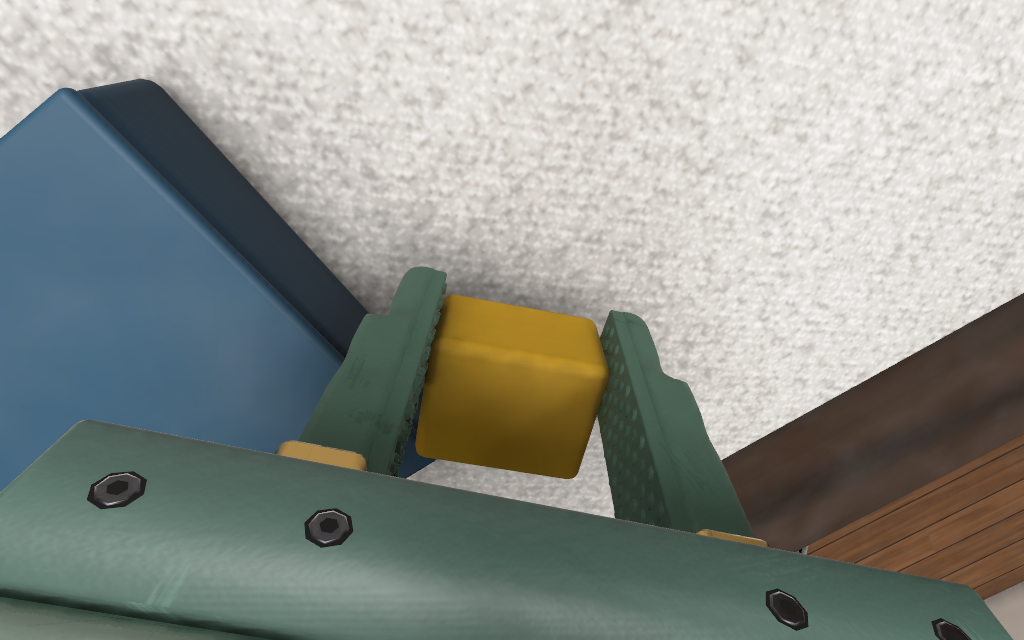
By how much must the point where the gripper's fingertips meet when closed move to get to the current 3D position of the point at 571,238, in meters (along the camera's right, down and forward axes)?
(0.018, -0.029, 0.039)

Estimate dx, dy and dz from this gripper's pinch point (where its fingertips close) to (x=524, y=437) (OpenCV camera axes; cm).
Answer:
(0.1, 2.9, -1.2)

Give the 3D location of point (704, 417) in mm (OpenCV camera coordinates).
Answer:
(83, 42, 239)

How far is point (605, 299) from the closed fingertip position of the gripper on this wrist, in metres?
0.062

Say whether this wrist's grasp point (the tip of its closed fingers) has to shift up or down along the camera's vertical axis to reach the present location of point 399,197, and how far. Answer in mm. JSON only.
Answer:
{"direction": "up", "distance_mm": 40}

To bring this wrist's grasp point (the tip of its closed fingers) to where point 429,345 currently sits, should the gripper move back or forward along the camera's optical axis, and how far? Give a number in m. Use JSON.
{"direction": "back", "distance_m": 0.032}

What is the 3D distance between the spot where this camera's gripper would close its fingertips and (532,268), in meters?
0.047

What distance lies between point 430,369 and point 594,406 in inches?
1.61

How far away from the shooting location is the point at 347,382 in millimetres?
97

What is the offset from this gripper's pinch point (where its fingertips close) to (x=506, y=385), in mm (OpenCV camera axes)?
(-4, 15, -19)

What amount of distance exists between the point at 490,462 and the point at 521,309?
0.137ft

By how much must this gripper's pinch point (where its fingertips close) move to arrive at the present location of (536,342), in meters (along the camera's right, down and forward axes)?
(0.004, 0.005, -0.015)

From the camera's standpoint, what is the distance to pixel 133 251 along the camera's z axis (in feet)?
0.429

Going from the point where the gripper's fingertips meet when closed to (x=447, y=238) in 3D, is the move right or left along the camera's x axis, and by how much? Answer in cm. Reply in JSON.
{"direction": "left", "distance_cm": 2.4}

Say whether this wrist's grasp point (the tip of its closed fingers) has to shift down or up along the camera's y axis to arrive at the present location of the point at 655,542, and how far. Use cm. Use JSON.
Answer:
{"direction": "down", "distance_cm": 2.6}

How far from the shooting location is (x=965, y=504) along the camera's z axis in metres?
1.534

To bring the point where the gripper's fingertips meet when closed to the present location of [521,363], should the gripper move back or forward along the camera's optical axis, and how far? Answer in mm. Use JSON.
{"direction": "back", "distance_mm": 22}

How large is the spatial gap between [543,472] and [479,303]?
1.89 inches

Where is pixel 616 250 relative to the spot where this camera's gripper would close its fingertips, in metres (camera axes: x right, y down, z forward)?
(0.034, -0.025, 0.044)

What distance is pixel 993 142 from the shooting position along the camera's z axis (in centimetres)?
19.7
